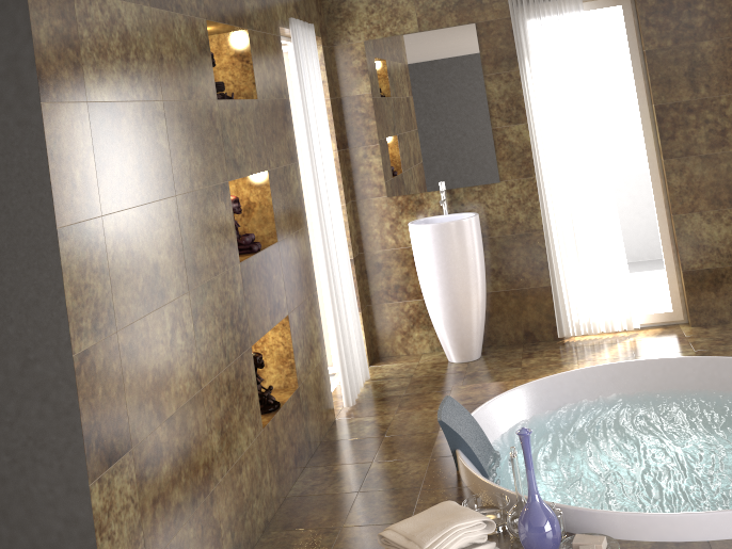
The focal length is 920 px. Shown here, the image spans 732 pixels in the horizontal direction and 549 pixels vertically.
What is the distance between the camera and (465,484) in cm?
392

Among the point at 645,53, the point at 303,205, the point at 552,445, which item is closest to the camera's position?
the point at 552,445

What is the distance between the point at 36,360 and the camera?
8.88 ft

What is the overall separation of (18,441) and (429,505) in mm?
1635

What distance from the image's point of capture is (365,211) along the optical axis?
6.36m

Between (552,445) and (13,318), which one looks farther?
(552,445)

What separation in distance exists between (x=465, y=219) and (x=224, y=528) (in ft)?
9.06

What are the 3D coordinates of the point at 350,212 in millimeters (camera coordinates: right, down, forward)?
(-104, -417, 6294)

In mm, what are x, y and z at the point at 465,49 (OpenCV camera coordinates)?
(672, -1484, 6017)

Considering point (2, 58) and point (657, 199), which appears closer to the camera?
point (2, 58)

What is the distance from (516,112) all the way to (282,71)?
5.91ft

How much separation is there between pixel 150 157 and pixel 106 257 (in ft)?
1.67

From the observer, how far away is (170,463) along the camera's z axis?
3259 millimetres

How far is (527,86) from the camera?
19.5 feet

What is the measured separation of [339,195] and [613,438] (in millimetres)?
2573

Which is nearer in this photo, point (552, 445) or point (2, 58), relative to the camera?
point (2, 58)

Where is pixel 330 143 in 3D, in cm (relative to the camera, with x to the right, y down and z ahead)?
(-22, -81, 573)

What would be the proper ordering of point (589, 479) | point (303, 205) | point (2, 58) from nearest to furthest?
point (2, 58), point (589, 479), point (303, 205)

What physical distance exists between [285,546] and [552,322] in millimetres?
2889

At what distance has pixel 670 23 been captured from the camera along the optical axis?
5.75m

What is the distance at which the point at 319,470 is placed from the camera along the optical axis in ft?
15.3

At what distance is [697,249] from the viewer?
19.7 ft

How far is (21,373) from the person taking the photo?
272 centimetres
